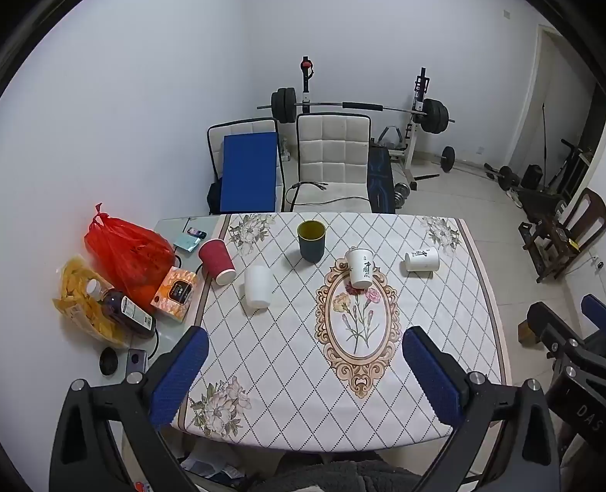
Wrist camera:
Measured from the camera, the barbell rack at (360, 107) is 1651 millimeters away.
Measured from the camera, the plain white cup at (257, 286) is 549 millimeters away.
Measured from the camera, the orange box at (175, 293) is 552 millimeters away.
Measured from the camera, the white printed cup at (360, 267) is 568 millimeters away.
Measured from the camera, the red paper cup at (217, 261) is 593 millimeters away.
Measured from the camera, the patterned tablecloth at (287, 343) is 515 millimeters away.
